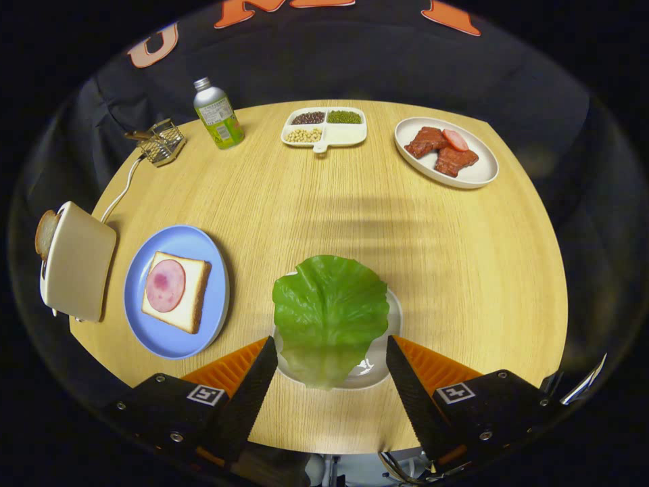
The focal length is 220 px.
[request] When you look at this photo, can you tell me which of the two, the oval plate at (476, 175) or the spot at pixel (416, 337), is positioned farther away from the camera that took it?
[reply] the oval plate at (476, 175)
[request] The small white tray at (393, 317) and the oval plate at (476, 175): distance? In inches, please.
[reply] 12.5 inches
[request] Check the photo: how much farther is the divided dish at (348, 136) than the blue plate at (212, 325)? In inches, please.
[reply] 5.1 inches
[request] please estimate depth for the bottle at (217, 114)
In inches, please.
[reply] 11.9 inches
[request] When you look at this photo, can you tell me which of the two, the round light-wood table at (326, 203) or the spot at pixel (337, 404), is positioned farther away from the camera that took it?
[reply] the round light-wood table at (326, 203)
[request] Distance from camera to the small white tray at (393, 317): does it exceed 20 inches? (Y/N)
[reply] N
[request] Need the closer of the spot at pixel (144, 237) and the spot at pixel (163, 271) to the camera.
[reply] the spot at pixel (163, 271)
